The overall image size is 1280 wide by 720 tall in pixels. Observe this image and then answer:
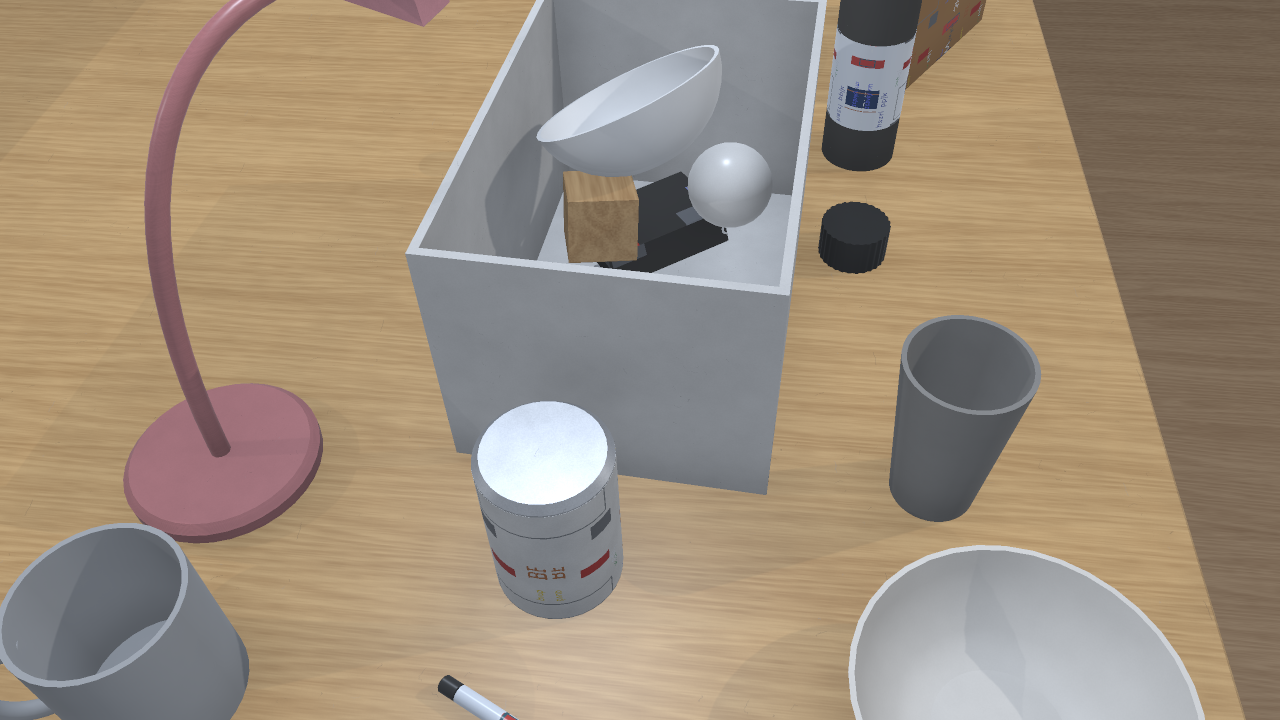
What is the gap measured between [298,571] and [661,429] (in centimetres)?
23.0

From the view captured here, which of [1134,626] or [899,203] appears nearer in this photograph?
[1134,626]

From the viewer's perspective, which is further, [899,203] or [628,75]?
[899,203]

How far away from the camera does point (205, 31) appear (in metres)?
0.51

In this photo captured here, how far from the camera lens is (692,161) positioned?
31.95 inches

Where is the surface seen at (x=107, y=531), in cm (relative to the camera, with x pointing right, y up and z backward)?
(-26.7, -8.6, -50.6)

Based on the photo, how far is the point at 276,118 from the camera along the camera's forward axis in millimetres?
917

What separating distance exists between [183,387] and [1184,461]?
1638 mm

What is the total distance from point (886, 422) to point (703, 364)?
0.17 m

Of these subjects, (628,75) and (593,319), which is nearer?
(593,319)

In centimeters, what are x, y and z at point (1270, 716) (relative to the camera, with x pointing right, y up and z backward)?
(87.9, -49.7, -140.8)

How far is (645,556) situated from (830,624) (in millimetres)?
113

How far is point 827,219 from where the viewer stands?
0.76 m

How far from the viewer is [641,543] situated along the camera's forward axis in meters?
0.60

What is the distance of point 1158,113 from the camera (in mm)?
2394

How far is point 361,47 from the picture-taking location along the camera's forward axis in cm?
99.7

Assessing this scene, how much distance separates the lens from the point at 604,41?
74.7cm
